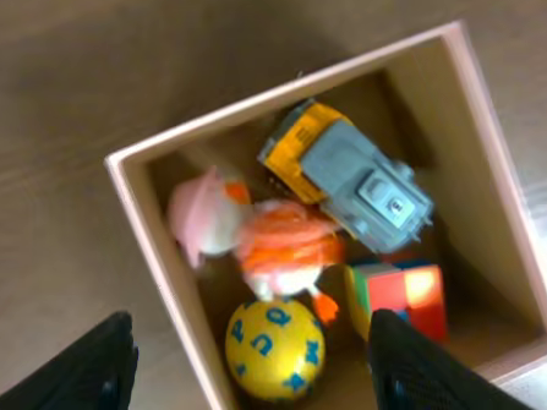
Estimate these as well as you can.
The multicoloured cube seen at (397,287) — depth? It's 25.1cm away.
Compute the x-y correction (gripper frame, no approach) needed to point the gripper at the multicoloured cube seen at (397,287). Move 9.0cm right and 9.3cm down.
